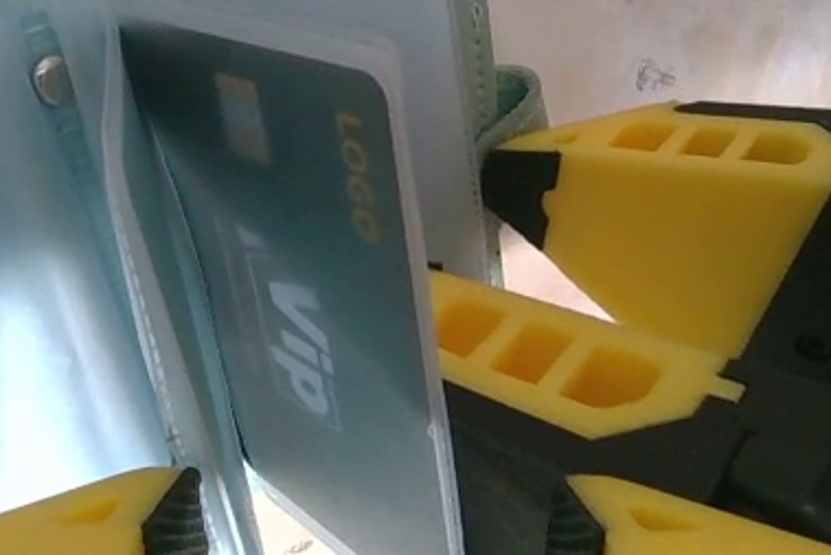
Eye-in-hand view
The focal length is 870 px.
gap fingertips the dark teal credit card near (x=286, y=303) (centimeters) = 3
